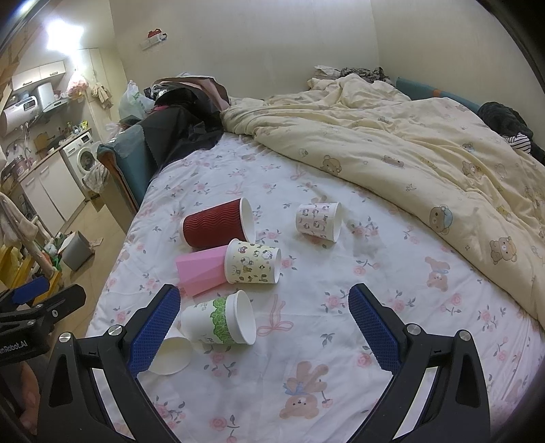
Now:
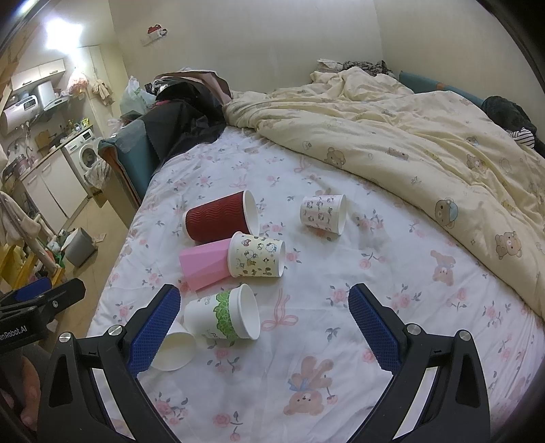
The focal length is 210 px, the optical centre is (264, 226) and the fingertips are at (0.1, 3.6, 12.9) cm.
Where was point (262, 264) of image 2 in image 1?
[258, 271]
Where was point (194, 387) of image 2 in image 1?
[191, 391]
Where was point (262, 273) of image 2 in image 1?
[258, 279]
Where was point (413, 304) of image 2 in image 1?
[407, 309]
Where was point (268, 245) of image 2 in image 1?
[264, 252]
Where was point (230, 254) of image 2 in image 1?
[226, 261]
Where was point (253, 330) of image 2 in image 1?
[249, 335]
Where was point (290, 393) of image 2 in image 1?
[285, 396]
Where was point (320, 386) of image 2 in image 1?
[315, 390]
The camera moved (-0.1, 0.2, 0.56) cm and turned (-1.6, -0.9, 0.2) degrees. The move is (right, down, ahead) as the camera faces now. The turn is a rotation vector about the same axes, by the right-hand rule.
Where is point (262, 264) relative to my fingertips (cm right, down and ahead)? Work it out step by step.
Same point in image 1: (258, 271)
Lens distortion: small
With the camera's turn undone = (258, 271) rotated by (1.6, 0.9, -0.2) degrees = (261, 265)
Disparity in x = 261 − 262 = -1 px, too small to triangulate
Estimated depth ≈ 28.1 cm
Right of the camera = (x − centre x) × depth ÷ focal length = (262 − 264) × 28.1 ÷ 210 = -0.3 cm
Down from the camera = (y − centre y) × depth ÷ focal length = (264 − 226) × 28.1 ÷ 210 = 5.1 cm
From the fingertips = (right, down, depth) − fingertips = (-0.3, 5.1, 28.1) − (0.1, 3.6, 12.9) = (-0.4, 1.5, 15.2) cm
If I closed now, would that point be between the fingertips? no
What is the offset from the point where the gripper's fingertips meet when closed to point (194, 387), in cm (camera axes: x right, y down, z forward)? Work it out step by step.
Same point in image 1: (191, 391)
Lens distortion: too large to triangulate
Estimated depth ≈ 20.0 cm
Right of the camera ≈ -8.9 cm
Down from the camera ≈ 20.5 cm
From the fingertips = (right, down, depth) − fingertips = (-8.9, 20.5, 20.0) − (0.1, 3.6, 12.9) = (-9.0, 16.9, 7.1) cm
If I closed now, would that point be between the fingertips? no
